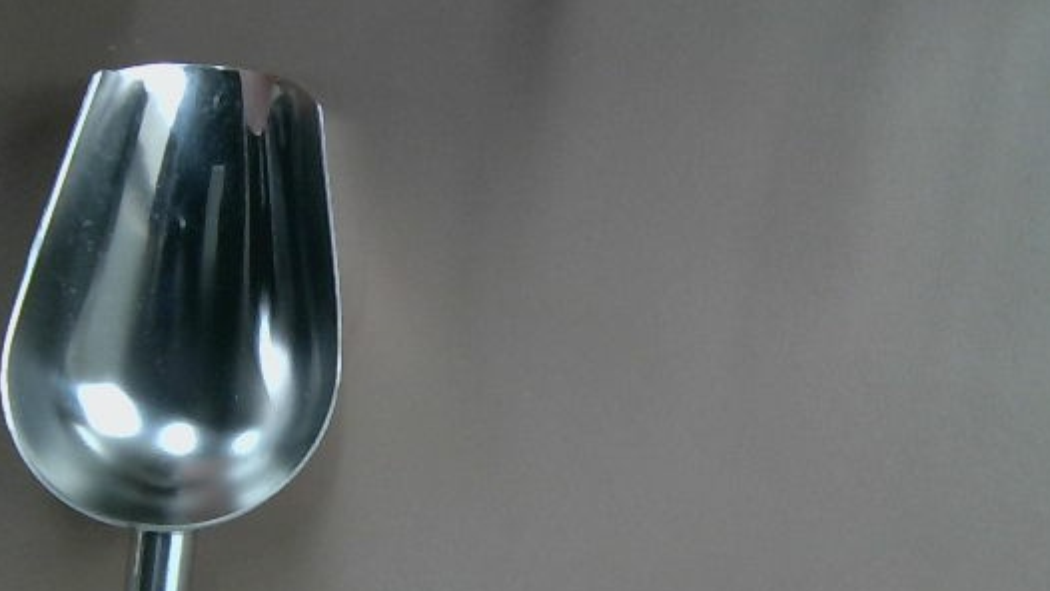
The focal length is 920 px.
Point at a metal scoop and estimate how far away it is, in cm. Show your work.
Pixel: (172, 344)
Edge pixels: (3, 405), (280, 488)
Size in the image = √((280 − 3)² + (488 − 405)²) = 289 px
Real size ≈ 8.3 cm
Depth = focal length × real size ÷ size in the image = 920 × 8.3 ÷ 289 = 26.4 cm
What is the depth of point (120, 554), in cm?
31.6
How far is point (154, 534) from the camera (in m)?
0.272
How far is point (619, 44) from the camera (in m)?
0.309
